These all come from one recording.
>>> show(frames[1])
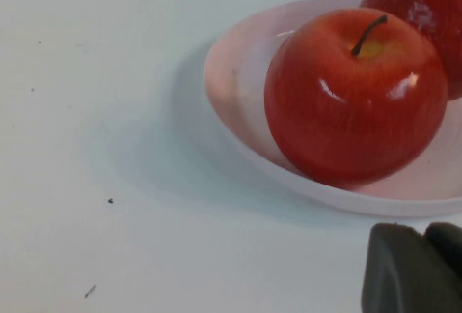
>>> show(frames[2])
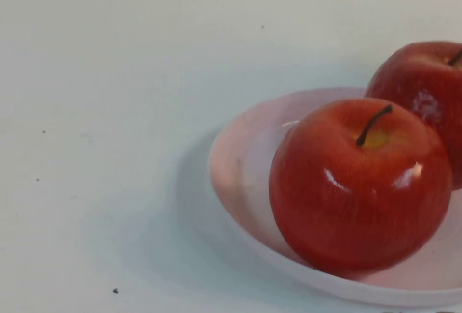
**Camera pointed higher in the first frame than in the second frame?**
No

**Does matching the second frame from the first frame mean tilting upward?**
Yes

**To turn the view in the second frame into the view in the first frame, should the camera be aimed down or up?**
Down

